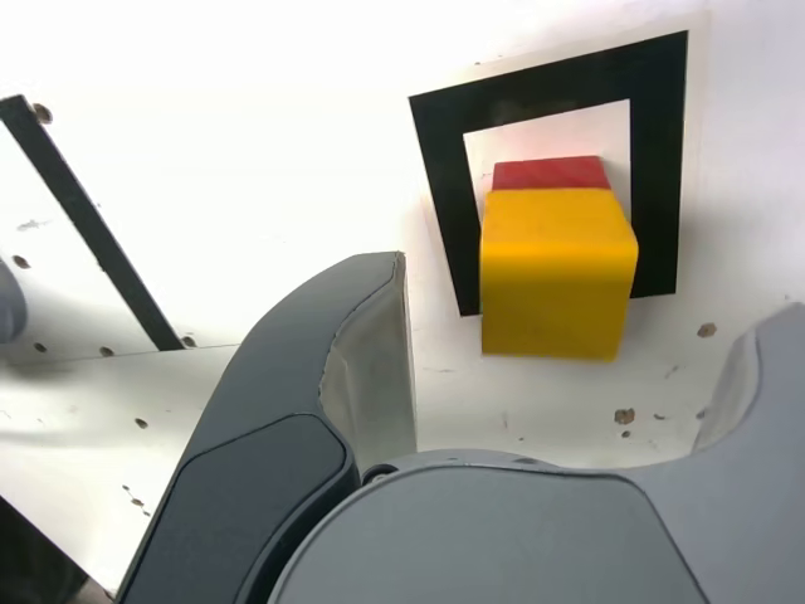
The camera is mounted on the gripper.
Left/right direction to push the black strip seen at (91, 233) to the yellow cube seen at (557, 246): right.
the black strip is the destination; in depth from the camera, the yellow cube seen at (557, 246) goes farther
